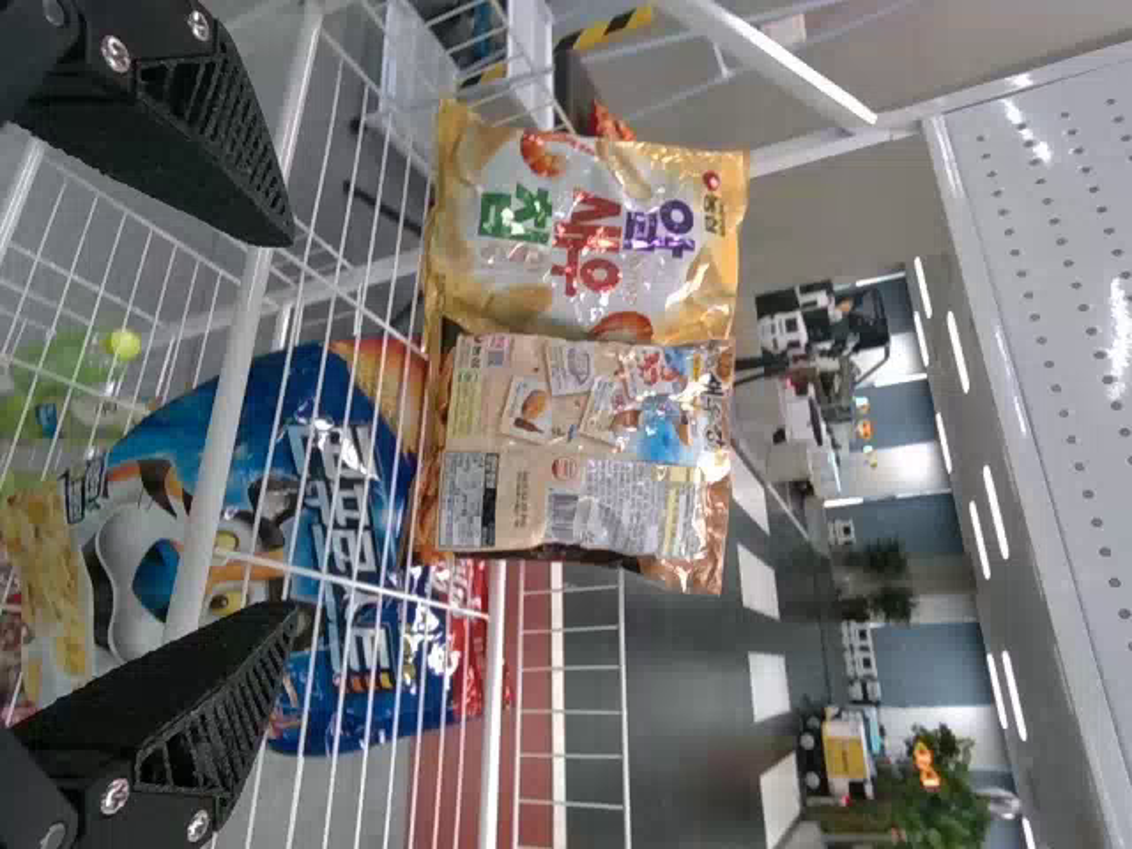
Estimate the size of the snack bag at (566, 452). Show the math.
True span ~ 18.7 cm
Edge pixels: (446, 440), (729, 469)
Span in pixels = sqrt((729 - 446)**2 + (469 - 440)**2) = 284 px
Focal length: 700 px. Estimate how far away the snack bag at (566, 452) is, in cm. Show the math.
Distance from the camera = focal length * true span / span in pixels = 700 * 18.7 / 284 = 46.1 cm
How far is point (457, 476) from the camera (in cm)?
43.1
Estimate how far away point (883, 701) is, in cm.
685.5
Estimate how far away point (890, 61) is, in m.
1.775
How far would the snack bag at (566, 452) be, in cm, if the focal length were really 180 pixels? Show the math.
Distance from the camera = focal length * true span / span in pixels = 180 * 18.7 / 284 = 11.9 cm
